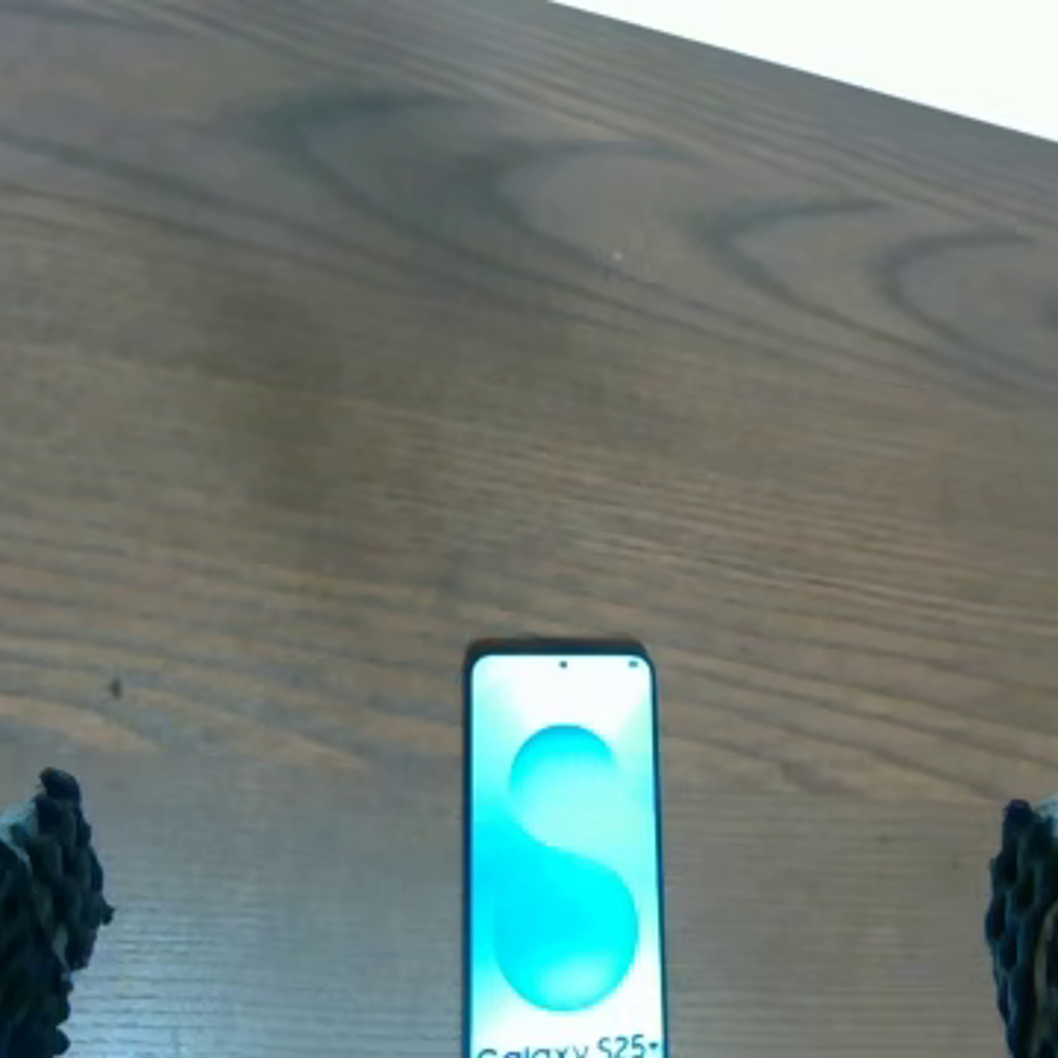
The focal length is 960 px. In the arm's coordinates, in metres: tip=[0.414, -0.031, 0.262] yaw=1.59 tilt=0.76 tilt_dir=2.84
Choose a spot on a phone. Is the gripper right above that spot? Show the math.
Phone: pixel (562, 833)
Spot straight below the gripper: (337, 807)
Gap right in the picture ≈ 0.082 m
Gap up in the picture ≈ -0.009 m
Picture right, in the arm's axes = (cos(yaw), sin(yaw)) = (cos(1.59), sin(1.59)) = (-0.019, 1.000)
Picture up, in the arm's axes = (-sin(yaw), cos(yaw)) = (-1.000, -0.019)
Move = gap right × picture right + gap up × picture up = 0.082 × (-0.019, 1.000) + (-0.009) × (-1.000, -0.019) = (0.007, 0.082) m
Goal = tip + move = (0.414, -0.031) + (0.007, 0.082) = (0.421, 0.051) m
Distance to move = √(0.007² + 0.082²) = 0.082 m
Lined up (within 0.02 m)? 0.082 ≥ 0.02, so no
